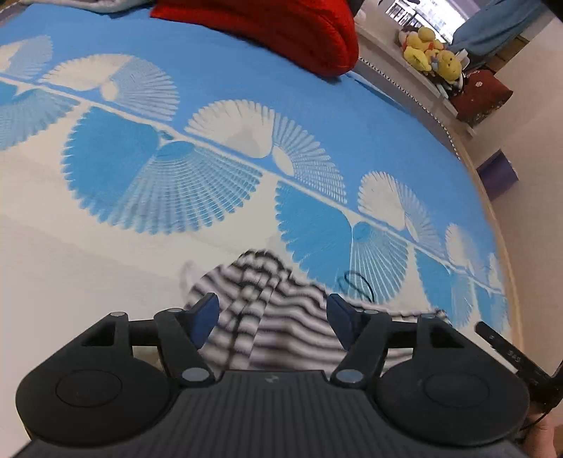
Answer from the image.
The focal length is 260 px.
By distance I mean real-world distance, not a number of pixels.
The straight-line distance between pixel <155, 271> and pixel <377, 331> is 21.2 centimetres.
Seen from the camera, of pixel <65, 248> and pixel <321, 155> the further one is pixel <321, 155>.
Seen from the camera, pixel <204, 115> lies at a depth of 35.0 centimetres.
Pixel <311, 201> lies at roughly 37.9 centimetres from the camera.
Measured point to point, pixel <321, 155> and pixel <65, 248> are 40.8 centimetres apart.
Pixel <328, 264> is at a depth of 34.2 centimetres.
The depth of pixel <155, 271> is 23.1 centimetres.
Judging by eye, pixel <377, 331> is 8.3 centimetres from the camera.
